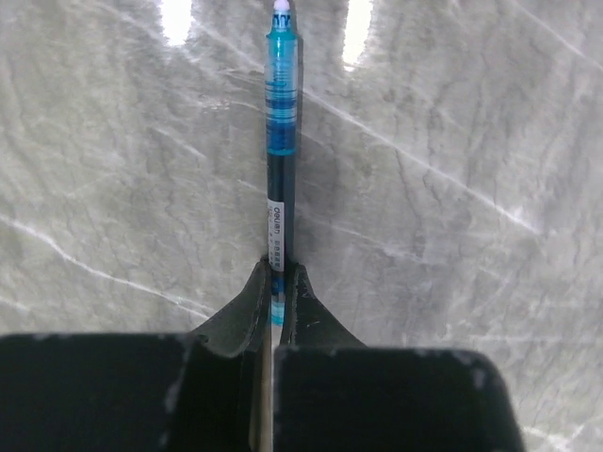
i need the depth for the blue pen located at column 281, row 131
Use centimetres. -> 11.4 centimetres or so.
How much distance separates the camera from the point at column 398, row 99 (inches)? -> The camera is 4.6 inches from the point at column 398, row 99.
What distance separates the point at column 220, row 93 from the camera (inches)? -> The point at column 220, row 93 sits about 4.6 inches away.
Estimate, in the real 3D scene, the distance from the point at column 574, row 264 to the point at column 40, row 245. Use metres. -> Around 0.218 metres.
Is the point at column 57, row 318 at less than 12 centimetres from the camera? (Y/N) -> N
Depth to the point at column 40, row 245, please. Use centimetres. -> The camera is 14.5 centimetres from the point at column 40, row 245.
